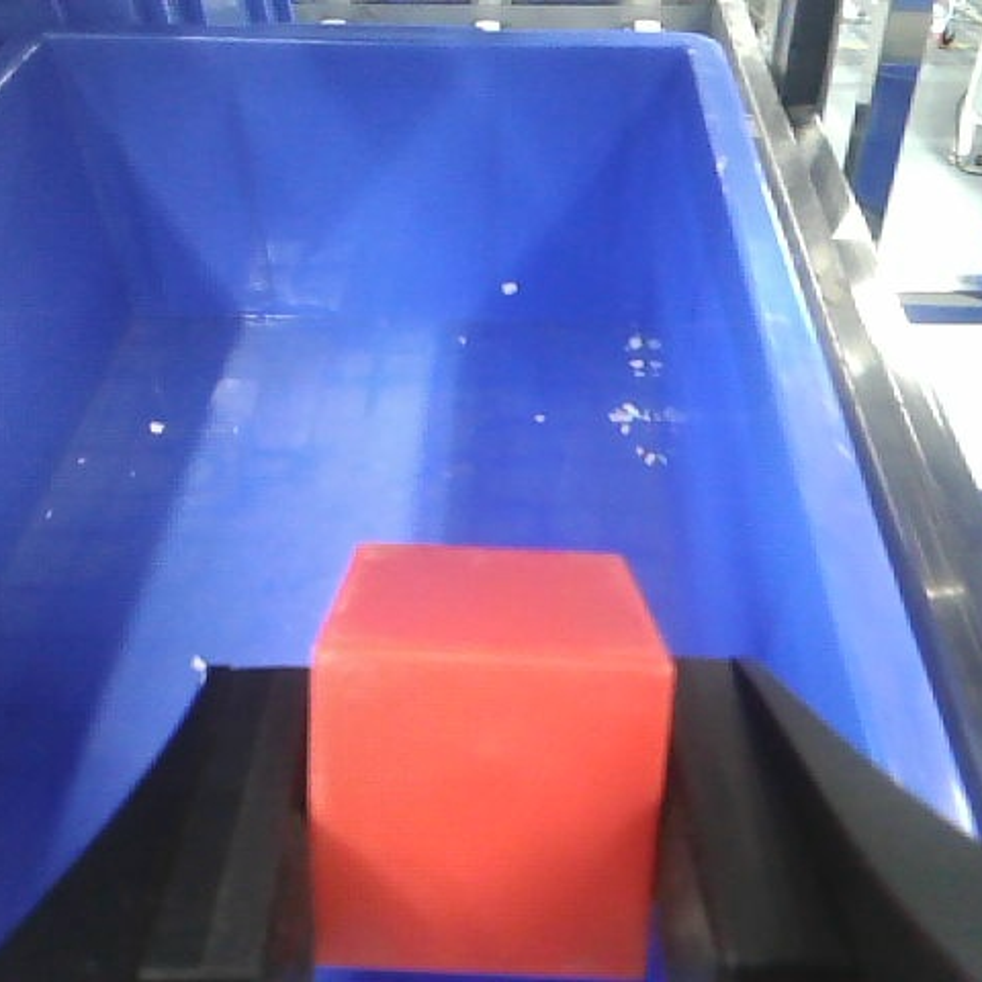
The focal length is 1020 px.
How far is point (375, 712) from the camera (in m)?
0.096
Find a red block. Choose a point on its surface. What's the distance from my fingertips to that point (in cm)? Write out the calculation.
Where the fingertips would meet: at (476, 708), depth ≈ 12.0 cm
Red block: at (489, 747), depth ≈ 9.7 cm
Ahead = object depth - fingertip depth = 9.7 - 12.0 = -2.3 cm
Right of the fingertips ≈ 0.1 cm
Down from the fingertips ≈ -0.2 cm
Straight-line distance = √(ahead² + right² + down²) = √((-2.3)² + 0.1² + (-0.2)²) = 2.3 cm
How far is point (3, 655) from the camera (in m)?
0.437
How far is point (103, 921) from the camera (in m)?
0.076
